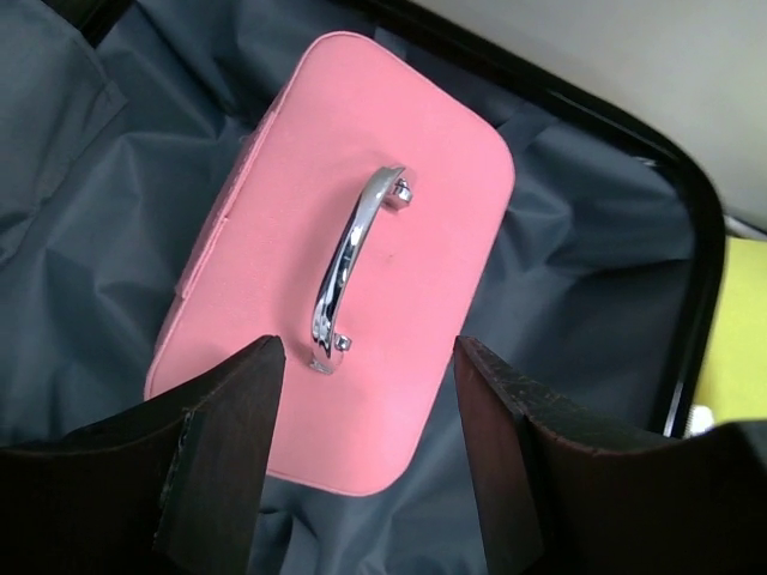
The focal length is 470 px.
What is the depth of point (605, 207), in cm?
33.5
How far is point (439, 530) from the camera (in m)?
0.32
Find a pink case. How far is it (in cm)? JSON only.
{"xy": [355, 113], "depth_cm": 20.6}
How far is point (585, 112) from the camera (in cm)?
29.5
